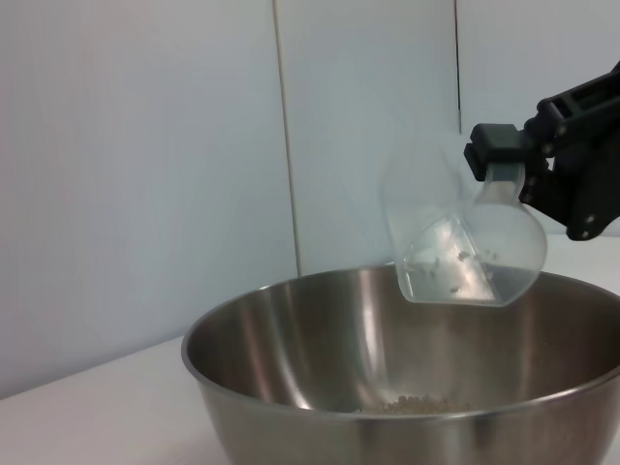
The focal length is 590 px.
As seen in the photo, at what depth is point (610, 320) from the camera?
0.932ft

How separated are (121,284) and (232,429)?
1.109 feet

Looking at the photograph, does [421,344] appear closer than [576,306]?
No

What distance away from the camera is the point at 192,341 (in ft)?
0.959

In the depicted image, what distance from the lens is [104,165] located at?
522 millimetres

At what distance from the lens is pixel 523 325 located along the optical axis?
34.0 cm

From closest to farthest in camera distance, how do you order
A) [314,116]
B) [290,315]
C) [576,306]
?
[576,306] → [290,315] → [314,116]

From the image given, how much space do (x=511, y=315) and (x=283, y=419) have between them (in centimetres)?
18.8

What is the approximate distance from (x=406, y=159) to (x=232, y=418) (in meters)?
0.649

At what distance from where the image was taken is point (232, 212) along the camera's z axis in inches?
24.52

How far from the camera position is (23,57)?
0.469 meters

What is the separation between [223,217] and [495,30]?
20.11 inches

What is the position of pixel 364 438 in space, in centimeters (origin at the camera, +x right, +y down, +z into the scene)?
(2.1, 6.9, 20.2)

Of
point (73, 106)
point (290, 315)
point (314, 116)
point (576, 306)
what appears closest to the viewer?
point (576, 306)

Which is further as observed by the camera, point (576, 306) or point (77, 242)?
point (77, 242)

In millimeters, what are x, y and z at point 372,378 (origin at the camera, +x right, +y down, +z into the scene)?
(45, 93, 382)

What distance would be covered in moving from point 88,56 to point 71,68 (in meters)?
0.019

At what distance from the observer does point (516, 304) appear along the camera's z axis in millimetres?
347

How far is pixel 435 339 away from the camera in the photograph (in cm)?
37.8

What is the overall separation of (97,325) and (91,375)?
1.89 inches

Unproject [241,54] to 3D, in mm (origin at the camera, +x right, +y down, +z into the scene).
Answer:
(-64, -187, 614)

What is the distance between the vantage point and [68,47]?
1.613ft
